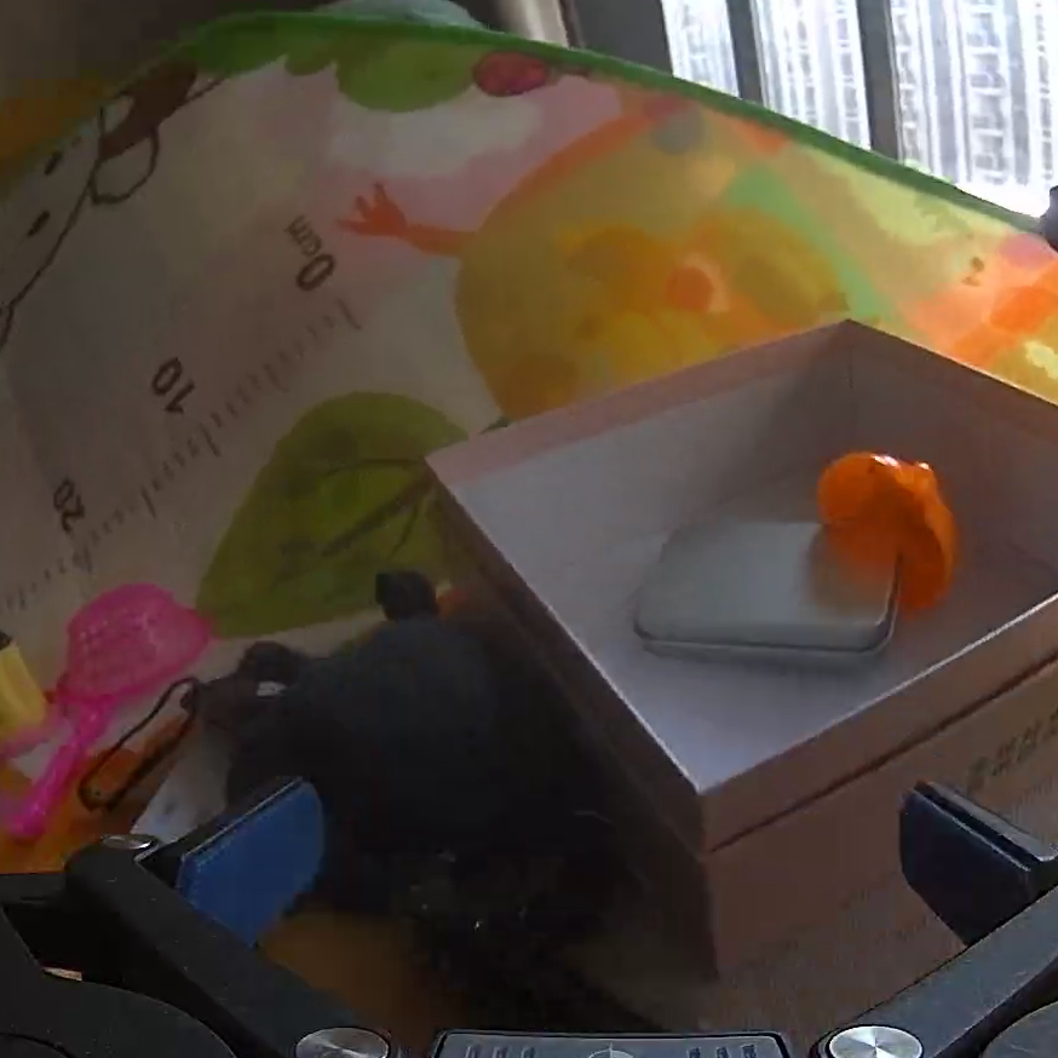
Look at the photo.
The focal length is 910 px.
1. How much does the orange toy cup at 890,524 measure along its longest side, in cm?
Around 6.1 cm, longest side.
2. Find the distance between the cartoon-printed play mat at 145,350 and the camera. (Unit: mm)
I'd estimate 457 mm.
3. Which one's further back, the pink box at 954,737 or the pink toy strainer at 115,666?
The farther one is the pink toy strainer.
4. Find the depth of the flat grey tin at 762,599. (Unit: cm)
The depth is 30.8 cm.
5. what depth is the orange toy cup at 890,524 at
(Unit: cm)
Maybe 31.5 cm.
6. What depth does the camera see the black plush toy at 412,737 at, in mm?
212 mm from the camera.
